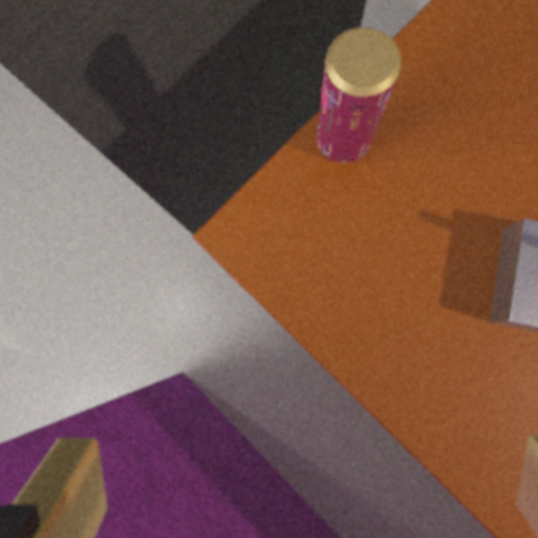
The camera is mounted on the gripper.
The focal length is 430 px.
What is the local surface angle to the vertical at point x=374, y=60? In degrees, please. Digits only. 90
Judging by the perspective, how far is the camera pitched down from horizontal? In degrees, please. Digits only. 82
